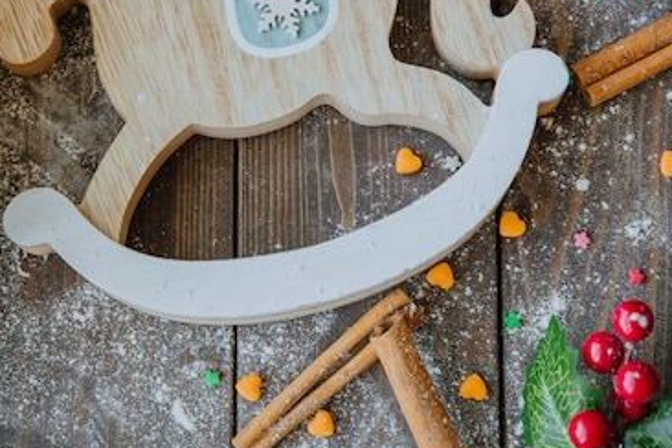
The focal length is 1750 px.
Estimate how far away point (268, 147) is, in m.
0.631
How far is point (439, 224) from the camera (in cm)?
59.8
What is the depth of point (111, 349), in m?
0.626
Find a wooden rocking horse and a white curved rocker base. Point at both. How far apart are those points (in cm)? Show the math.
Wooden rocking horse: at (256, 83), depth ≈ 61.1 cm
White curved rocker base: at (324, 259), depth ≈ 60.0 cm
Difference across the image ≈ 6.5 cm
Depth difference = 61.1 − 60.0 = 1.1 cm
Total distance = √(difference across the image² + depth difference²) = √(6.5² + 1.1²) = 6.6 cm
